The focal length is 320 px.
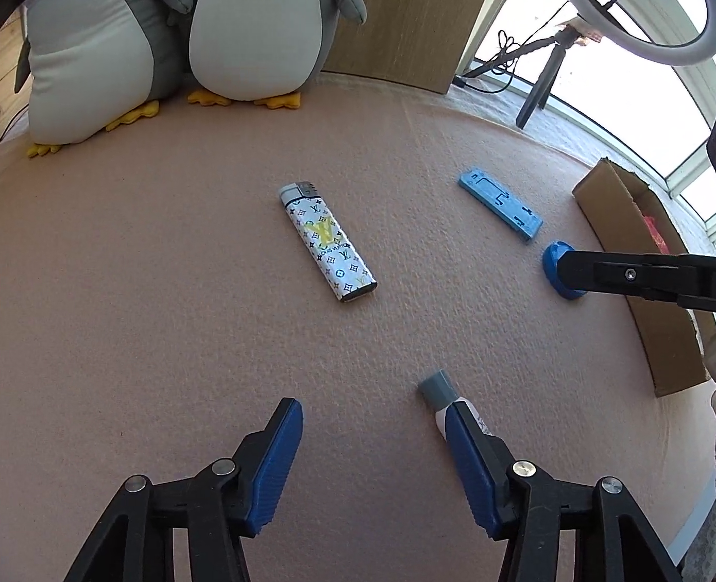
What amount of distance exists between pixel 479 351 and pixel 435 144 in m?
0.190

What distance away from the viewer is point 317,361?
0.479 ft

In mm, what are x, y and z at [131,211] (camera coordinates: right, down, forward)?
(-145, -55, 161)

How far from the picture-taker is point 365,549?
4.21 inches

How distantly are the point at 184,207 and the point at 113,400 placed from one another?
118 millimetres

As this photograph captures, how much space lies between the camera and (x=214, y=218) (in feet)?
0.562

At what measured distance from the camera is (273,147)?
21.1 cm

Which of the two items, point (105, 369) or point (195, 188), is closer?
point (105, 369)

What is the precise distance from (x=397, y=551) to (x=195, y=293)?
0.160m

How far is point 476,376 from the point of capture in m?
0.160

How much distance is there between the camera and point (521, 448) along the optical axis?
0.145 meters

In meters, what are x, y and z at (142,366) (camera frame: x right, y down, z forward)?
(-0.104, 0.033, 0.124)

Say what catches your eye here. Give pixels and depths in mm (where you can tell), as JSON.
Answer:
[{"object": "patterned lighter", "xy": [327, 241], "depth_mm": 167}, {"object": "pink mat", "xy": [166, 306], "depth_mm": 141}, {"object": "little white bottle", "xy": [447, 401]}]

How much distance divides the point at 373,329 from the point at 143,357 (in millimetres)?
118

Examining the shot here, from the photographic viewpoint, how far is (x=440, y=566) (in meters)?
0.107

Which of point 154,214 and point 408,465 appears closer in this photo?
point 408,465

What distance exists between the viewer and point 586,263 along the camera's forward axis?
0.382 feet
